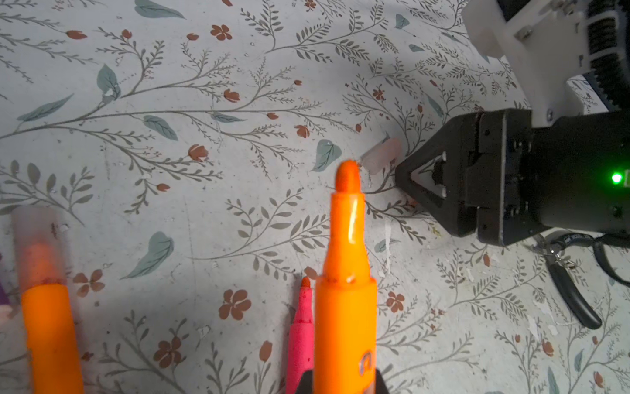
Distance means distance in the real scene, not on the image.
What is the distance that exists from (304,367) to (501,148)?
14.5 cm

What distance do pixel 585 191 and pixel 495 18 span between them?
0.334ft

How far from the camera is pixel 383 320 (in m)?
0.185

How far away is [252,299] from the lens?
0.546 feet

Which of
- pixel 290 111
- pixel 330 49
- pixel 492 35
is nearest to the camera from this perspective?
pixel 492 35

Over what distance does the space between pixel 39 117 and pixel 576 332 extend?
41.1cm

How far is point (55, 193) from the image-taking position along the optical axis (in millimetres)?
161

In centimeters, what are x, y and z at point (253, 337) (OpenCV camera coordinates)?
(-3.3, 7.1, 15.8)

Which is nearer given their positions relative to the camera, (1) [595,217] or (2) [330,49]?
(1) [595,217]

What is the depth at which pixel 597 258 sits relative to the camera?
0.925 feet

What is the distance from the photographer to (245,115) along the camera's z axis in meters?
0.221

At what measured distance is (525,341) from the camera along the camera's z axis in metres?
0.212

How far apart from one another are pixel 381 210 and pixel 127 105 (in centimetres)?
18.0

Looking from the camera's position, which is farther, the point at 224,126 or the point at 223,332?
the point at 224,126

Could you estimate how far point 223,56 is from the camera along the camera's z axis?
0.239 meters

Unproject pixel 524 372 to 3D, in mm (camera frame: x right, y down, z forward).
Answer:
(157, 123, 200)

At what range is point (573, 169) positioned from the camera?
0.133m

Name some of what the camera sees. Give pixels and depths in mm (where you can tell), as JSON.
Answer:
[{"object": "shiny orange pen", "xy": [346, 309]}, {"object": "capped orange pen", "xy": [51, 347], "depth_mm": 125}, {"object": "pink pen", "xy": [300, 333], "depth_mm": 154}]
